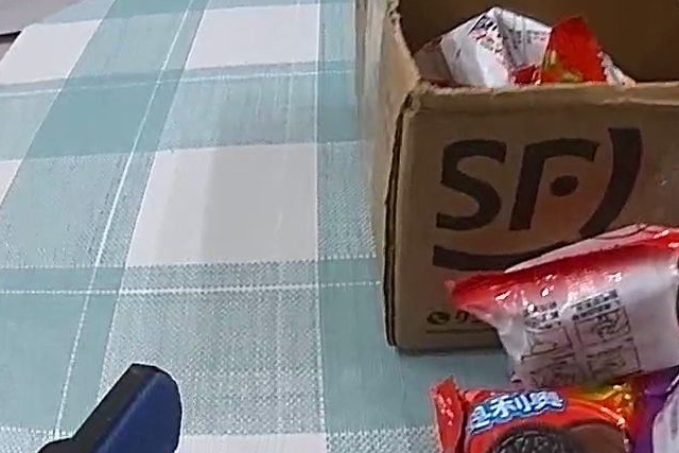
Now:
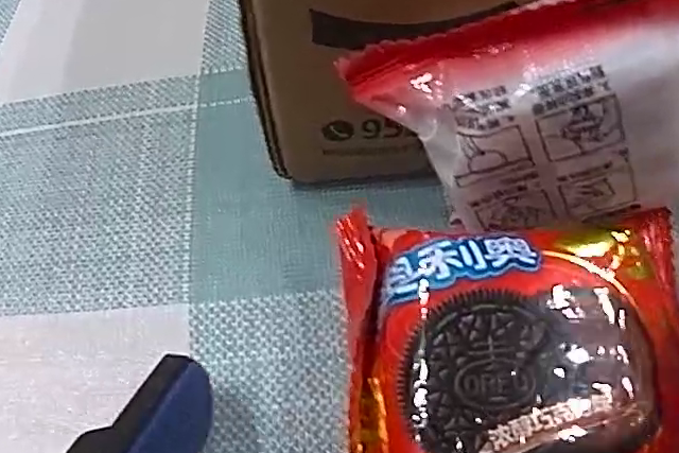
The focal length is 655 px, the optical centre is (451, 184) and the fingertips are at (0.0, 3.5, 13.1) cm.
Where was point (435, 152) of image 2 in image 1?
[508, 341]
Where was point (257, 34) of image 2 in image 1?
[395, 257]
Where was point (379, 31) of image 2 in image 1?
[477, 259]
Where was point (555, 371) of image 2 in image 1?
out of view
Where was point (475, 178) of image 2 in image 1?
[535, 357]
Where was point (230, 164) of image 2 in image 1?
[349, 334]
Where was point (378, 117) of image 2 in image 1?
[469, 315]
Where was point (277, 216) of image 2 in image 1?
[388, 373]
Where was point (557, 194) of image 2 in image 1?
[586, 365]
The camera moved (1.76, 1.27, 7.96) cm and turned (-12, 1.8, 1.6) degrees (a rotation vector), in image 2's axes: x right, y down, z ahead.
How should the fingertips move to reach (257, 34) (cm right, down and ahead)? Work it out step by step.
Same point in image 1: (395, 257)
Lens distortion: too large to triangulate
Depth ≈ 13.9 cm
Right of the camera ≈ -4.3 cm
Down from the camera ≈ -3.4 cm
Offset = (right, down, depth) − fingertips = (-4.3, -3.4, 13.9) − (0.0, 3.5, 13.1) = (-4.3, -6.9, 0.8) cm
Is that point where the fingertips would close? no
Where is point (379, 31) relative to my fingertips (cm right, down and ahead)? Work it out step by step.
Same point in image 1: (477, 259)
Lens distortion: small
Corrected for the turn = (477, 259) rotated by (12, -1.8, -1.6) degrees = (456, 121)
Shift in y = 121 − 31 = 90 px
Pixels from centre = 121 − 184 = -63 px
Depth = (focal length × move down − pixels from centre × move ahead) ÷ shift = (655 × 1.27 − (-63) × 7.96) ÷ 90 = (831.85 − (-501.48)) ÷ 90 = 1333.33 ÷ 90 = 14.8 cm
Right of the camera ≈ -1.7 cm
Down from the camera ≈ -3.6 cm
Offset = (right, down, depth) − fingertips = (-1.7, -3.6, 14.8) − (0.0, 3.5, 13.1) = (-1.7, -7.1, 1.7) cm
Is that point where the fingertips would close? no
